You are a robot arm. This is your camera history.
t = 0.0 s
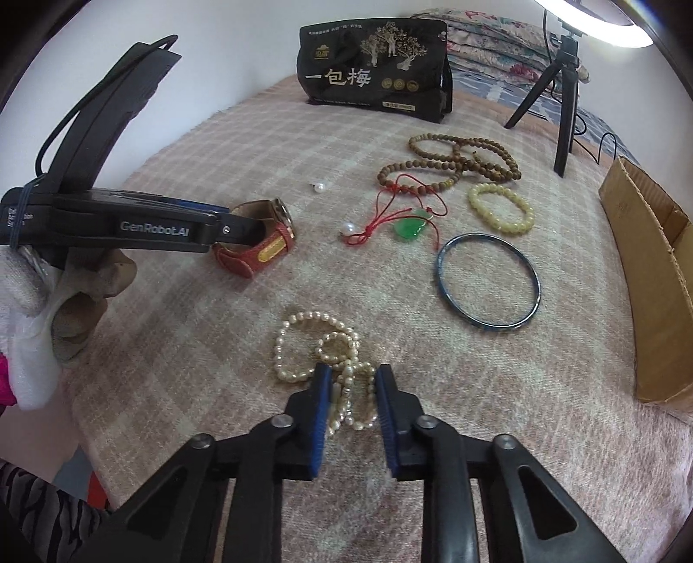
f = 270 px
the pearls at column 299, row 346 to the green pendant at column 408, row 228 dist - 9.9 cm
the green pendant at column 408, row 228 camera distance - 16.4 cm
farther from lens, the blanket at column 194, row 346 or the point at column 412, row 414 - the blanket at column 194, row 346
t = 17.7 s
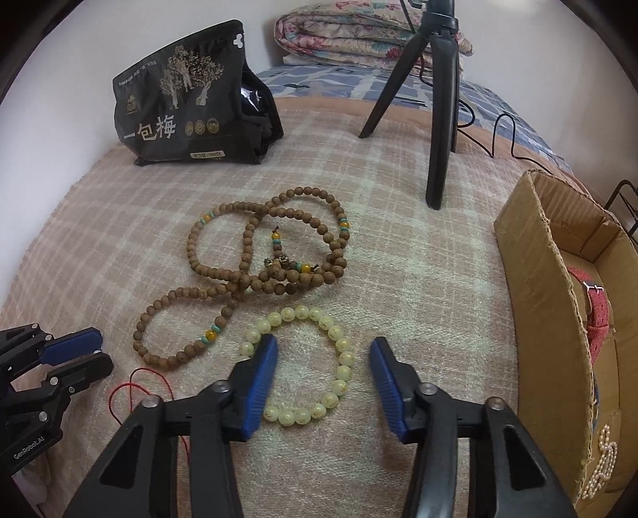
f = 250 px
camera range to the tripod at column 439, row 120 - 15.0 cm
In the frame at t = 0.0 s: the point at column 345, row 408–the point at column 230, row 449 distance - 6.0 cm
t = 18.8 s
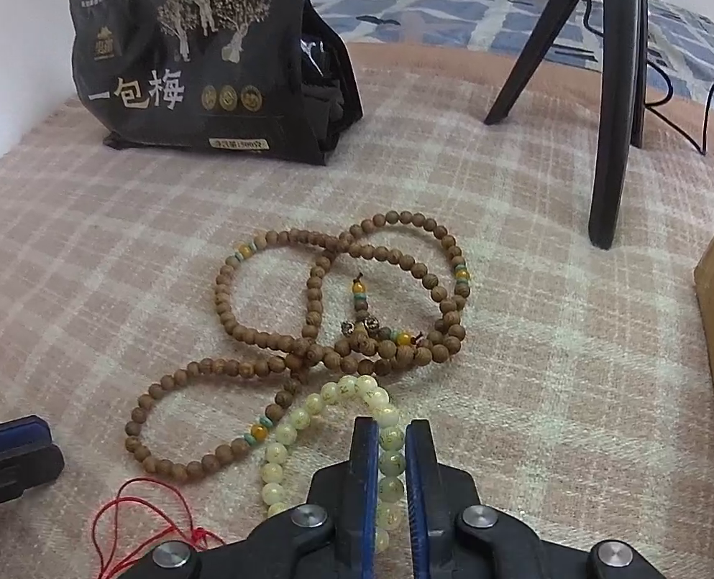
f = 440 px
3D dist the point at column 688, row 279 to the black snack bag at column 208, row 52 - 30.8 cm
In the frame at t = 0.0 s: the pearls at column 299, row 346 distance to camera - 13.2 cm
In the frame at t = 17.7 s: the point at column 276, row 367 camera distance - 11.3 cm
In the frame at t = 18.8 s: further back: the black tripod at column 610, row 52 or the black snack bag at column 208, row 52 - the black snack bag
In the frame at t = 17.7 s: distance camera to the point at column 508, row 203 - 13.5 cm
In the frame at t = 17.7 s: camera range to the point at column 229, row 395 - 7.2 cm
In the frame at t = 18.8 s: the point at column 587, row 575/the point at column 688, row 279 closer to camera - the point at column 587, row 575
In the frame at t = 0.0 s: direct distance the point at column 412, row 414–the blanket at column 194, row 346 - 12.6 cm
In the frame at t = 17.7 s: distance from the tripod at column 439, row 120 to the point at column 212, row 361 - 23.1 cm
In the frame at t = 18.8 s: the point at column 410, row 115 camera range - 29.9 cm
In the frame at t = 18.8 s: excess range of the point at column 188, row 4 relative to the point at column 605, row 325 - 5.2 cm
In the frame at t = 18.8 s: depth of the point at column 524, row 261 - 19.8 cm
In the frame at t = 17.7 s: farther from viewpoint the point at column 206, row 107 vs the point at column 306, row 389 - the point at column 206, row 107
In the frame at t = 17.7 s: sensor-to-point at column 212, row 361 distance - 11.5 cm
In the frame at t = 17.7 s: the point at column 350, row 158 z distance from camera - 21.6 cm
